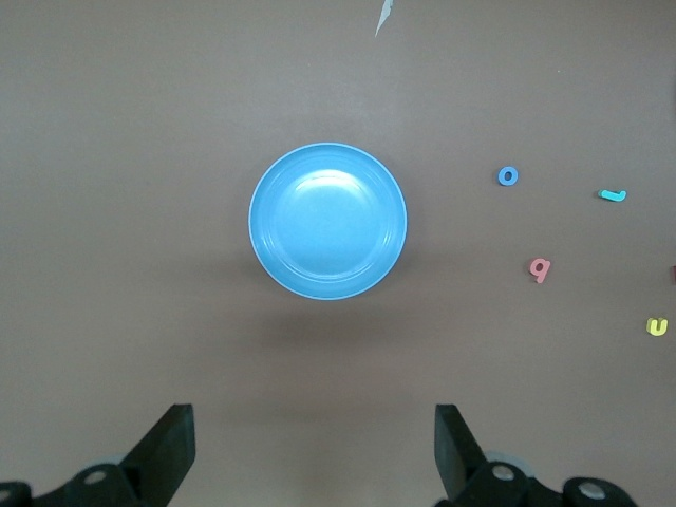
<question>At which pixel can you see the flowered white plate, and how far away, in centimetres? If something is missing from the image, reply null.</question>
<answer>null</answer>
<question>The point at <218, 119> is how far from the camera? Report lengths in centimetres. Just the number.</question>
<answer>50.7</answer>
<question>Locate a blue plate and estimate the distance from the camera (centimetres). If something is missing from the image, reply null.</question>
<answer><329, 222>, 52.8 cm</answer>
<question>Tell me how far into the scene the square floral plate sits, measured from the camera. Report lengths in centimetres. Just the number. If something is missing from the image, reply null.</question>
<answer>null</answer>
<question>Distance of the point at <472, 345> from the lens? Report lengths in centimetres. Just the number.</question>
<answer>57.1</answer>
